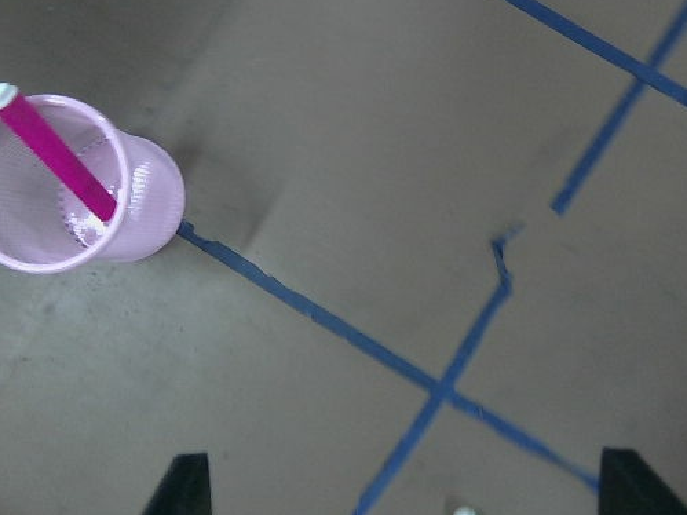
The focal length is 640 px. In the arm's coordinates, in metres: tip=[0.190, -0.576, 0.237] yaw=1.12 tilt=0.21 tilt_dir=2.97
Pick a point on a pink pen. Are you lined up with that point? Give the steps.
Pink pen: pixel (3, 97)
Where the gripper would land: (398, 367)
Offset right in the image ≈ -0.185 m
Offset up in the image ≈ 0.143 m
Image right, in the arm's axes = (cos(yaw), sin(yaw)) = (cos(1.12), sin(1.12)) = (0.436, 0.900)
Image up, in the arm's axes = (-sin(yaw), cos(yaw)) = (-0.900, 0.436)
Move = offset right × image right + offset up × image up = -0.185 × (0.436, 0.900) + 0.143 × (-0.900, 0.436) = (-0.209, -0.104) m
New position = tip + move = (0.190, -0.576) + (-0.209, -0.104) = (-0.019, -0.680) m
Distance to move = √((-0.209)² + (-0.104)²) = 0.233 m
Lined up (within 0.02 m)? 0.233 ≥ 0.02, so no
